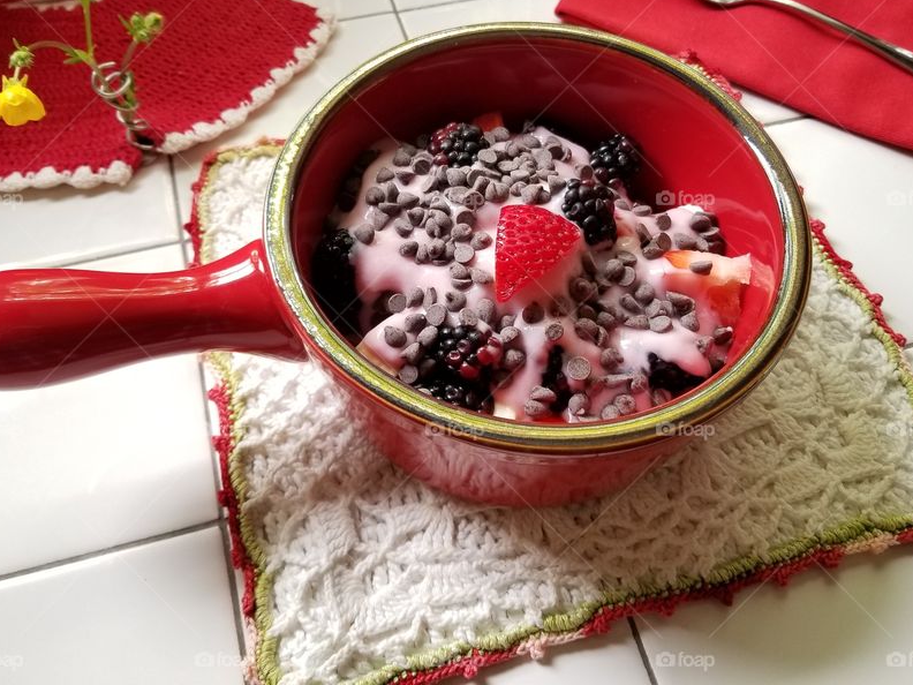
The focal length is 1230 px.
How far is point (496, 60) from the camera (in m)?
0.338
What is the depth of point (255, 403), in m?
0.353
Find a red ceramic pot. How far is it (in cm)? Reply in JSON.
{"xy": [306, 190], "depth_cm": 31.4}
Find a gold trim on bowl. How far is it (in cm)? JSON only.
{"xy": [508, 428], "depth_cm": 26.8}
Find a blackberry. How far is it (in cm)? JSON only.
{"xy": [336, 279], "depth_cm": 31.7}
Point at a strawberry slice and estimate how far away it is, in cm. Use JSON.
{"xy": [529, 247], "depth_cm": 30.5}
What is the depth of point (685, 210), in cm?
33.5
